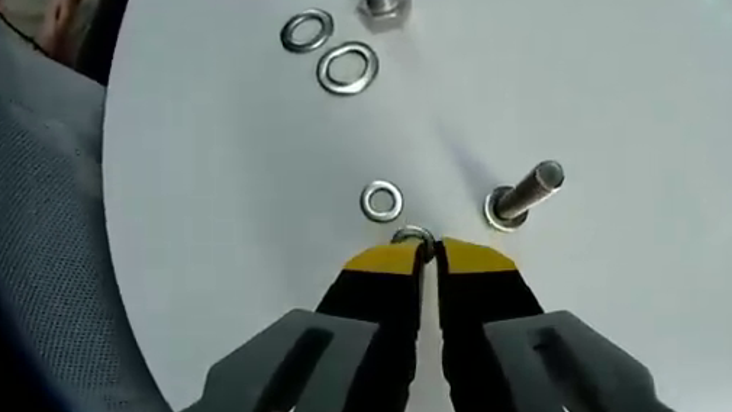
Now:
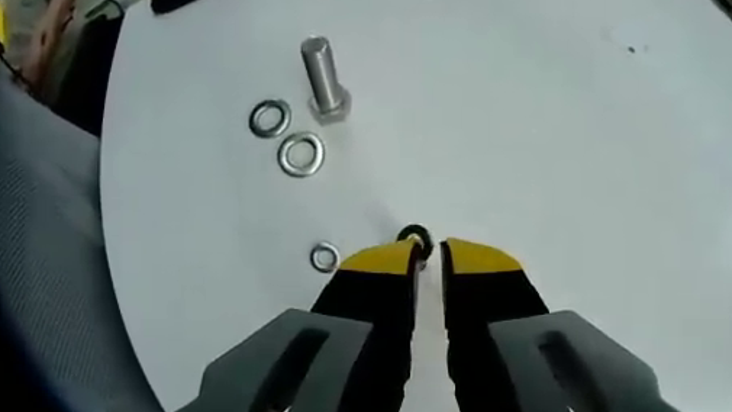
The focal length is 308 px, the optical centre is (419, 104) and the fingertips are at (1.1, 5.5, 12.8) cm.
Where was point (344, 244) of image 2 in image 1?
[403, 183]
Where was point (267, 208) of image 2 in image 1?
[302, 136]
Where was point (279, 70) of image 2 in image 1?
out of view
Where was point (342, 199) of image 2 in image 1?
[403, 119]
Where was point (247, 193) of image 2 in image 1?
[276, 121]
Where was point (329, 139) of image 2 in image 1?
[383, 49]
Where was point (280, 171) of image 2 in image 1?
[321, 90]
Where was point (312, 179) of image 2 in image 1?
[361, 96]
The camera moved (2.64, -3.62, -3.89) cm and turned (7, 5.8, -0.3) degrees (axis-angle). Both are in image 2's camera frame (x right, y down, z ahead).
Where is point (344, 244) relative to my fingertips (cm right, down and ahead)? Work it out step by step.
Match in image 1: (403, 183)
Lens distortion: too large to triangulate
Depth ~ 17.5 cm
Right of the camera ~ -4.7 cm
Down from the camera ~ 8.8 cm
From the fingertips = (right, down, depth) - fingertips = (-4.7, 8.8, 17.5) - (1.1, 5.5, 12.8) = (-5.8, 3.3, 4.7) cm
Would the fingertips close on that exact spot? no
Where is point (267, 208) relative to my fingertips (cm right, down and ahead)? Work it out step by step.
Match in image 1: (302, 136)
Lens distortion: too large to triangulate
Depth ~ 18.2 cm
Right of the camera ~ -10.3 cm
Down from the camera ~ 7.1 cm
From the fingertips = (right, down, depth) - fingertips = (-10.3, 7.1, 18.2) - (1.1, 5.5, 12.8) = (-11.4, 1.6, 5.4) cm
Would the fingertips close on that exact spot? no
